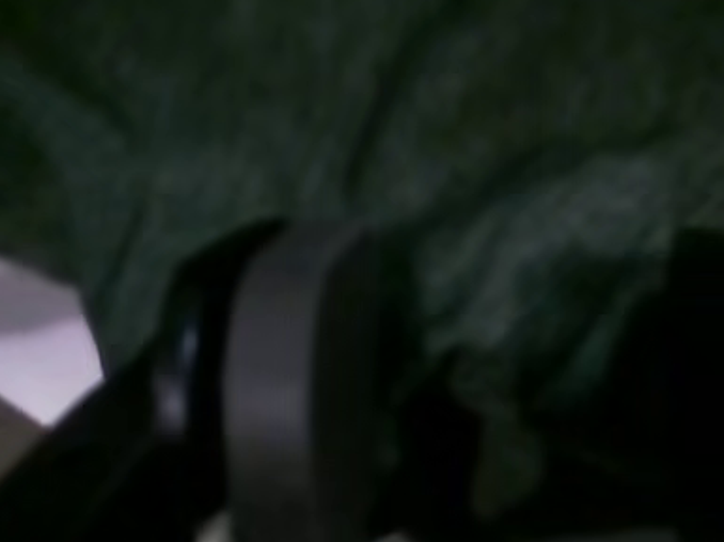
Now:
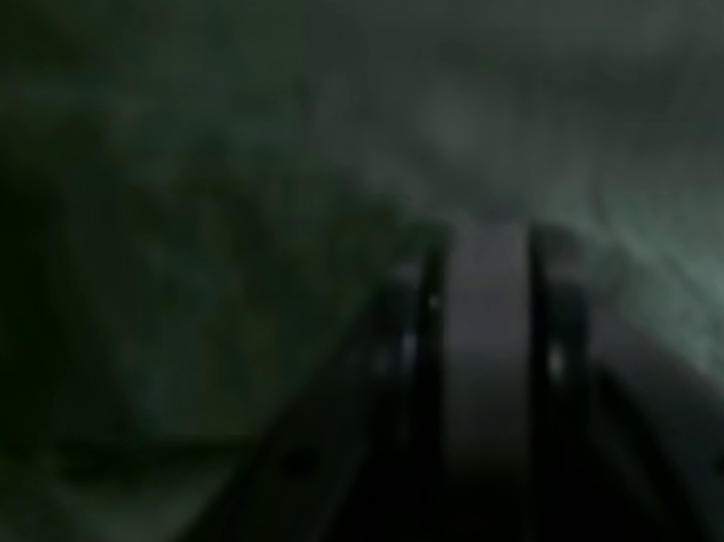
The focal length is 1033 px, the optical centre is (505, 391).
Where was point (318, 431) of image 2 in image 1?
on the gripper
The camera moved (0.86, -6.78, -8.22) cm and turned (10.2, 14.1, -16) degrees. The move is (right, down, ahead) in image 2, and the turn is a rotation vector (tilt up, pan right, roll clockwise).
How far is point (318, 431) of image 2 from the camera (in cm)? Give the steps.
Match in image 1: it moves with the camera, so can't triangulate
Depth by eye ≈ 8.7 cm
